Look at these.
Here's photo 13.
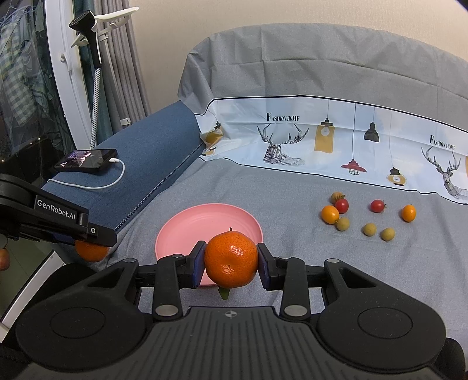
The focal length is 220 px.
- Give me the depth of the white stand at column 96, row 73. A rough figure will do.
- Approx. 628 mm
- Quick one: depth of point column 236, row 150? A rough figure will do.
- Approx. 688 mm
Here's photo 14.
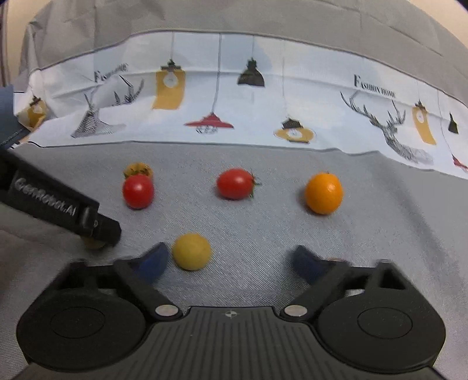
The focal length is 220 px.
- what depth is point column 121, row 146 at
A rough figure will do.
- Approx. 286 mm
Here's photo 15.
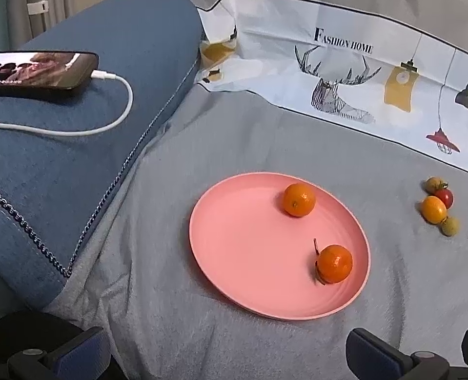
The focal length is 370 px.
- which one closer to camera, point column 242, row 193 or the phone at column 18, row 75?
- The phone at column 18, row 75
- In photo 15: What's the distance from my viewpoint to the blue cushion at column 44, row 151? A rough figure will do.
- Approx. 262 mm
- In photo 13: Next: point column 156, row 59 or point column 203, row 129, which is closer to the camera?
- Point column 203, row 129
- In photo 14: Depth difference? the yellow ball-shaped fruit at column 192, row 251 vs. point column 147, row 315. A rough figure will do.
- Approx. 82 mm
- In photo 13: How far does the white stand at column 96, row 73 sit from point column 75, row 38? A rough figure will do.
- Approx. 253 mm
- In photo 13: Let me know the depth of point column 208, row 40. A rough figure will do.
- Approx. 634 mm
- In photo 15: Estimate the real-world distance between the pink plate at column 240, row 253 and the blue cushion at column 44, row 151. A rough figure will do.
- Approx. 216 mm
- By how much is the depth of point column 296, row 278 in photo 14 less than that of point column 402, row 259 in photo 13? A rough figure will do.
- 169 mm
